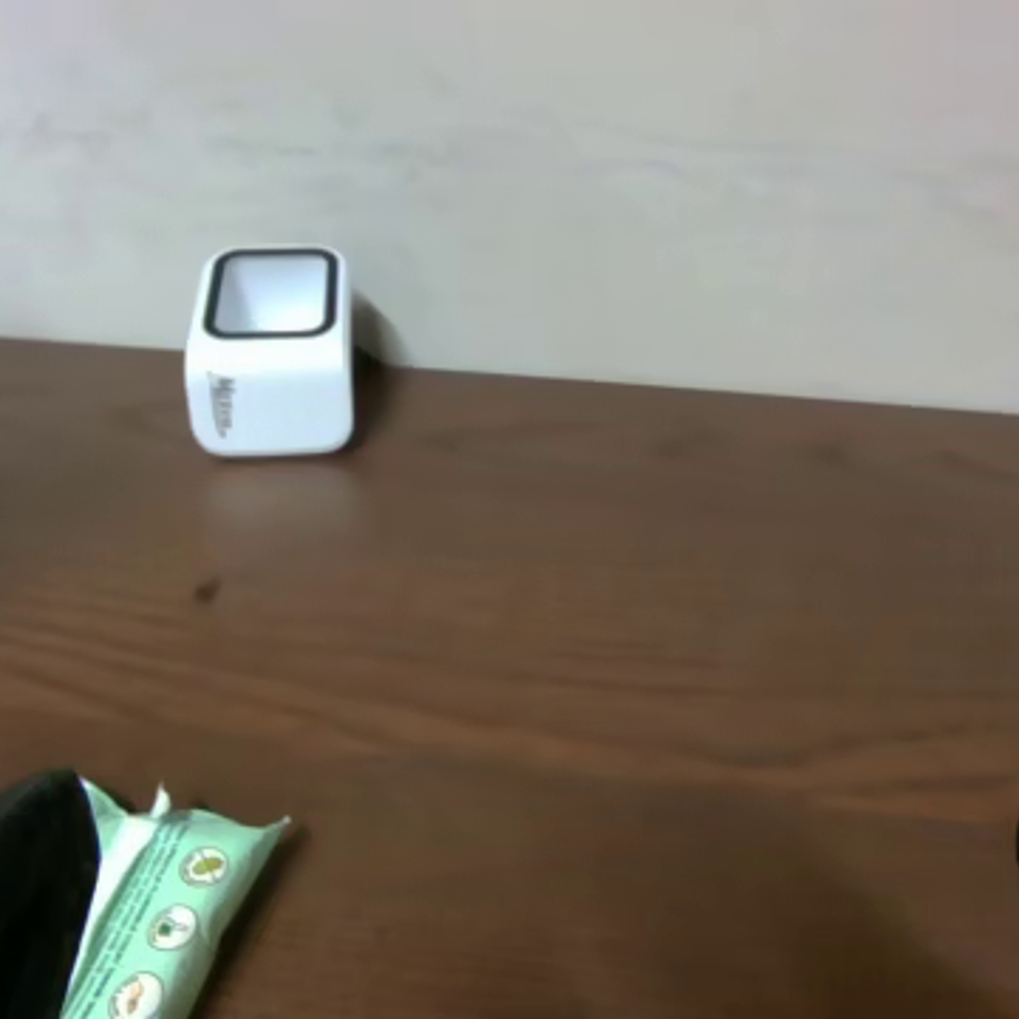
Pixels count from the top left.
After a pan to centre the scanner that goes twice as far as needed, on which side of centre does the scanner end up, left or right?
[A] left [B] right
[B] right
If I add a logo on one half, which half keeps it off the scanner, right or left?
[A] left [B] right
[B] right
